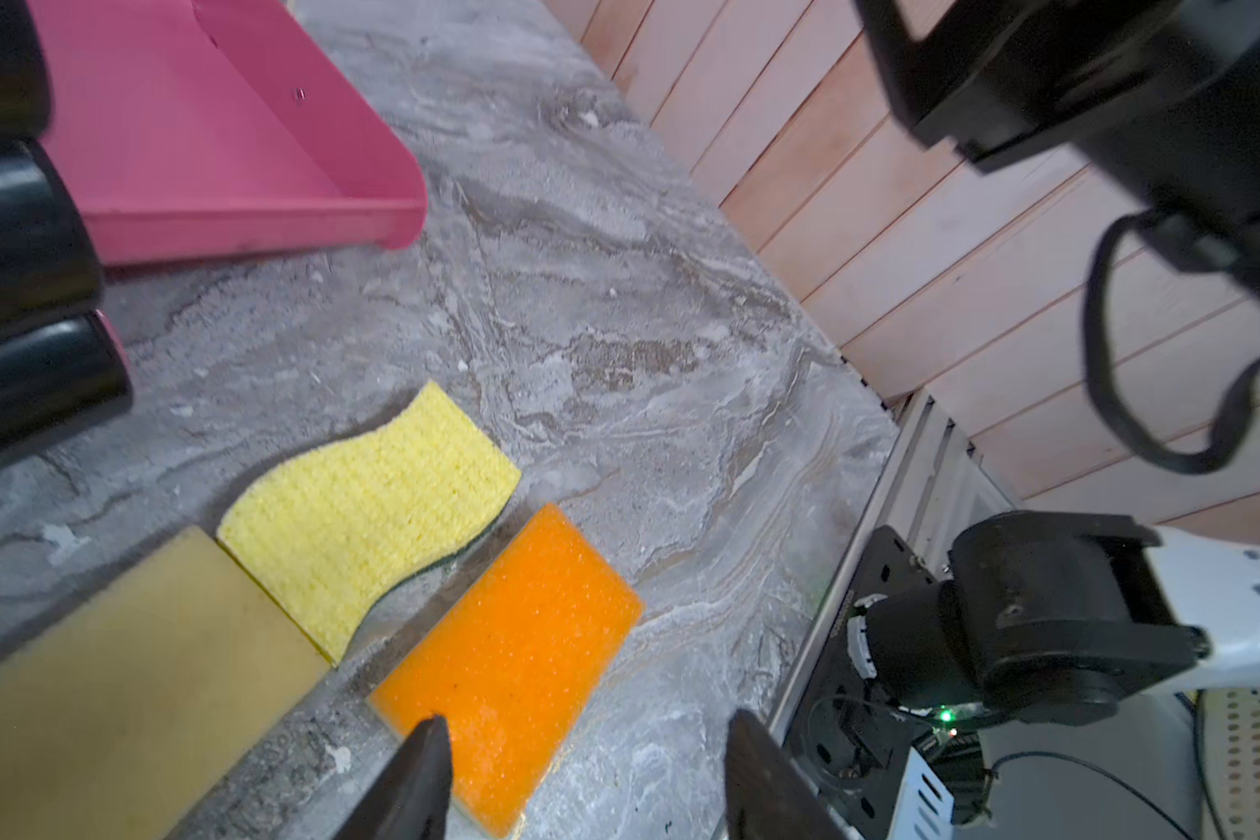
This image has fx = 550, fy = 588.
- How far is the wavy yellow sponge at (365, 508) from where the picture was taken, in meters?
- Maybe 0.227 m.
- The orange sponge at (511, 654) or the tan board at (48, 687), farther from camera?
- That's the orange sponge.
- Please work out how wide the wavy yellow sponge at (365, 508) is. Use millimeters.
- Around 64 mm across.
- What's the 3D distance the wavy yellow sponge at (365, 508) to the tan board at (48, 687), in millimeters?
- About 102 mm.
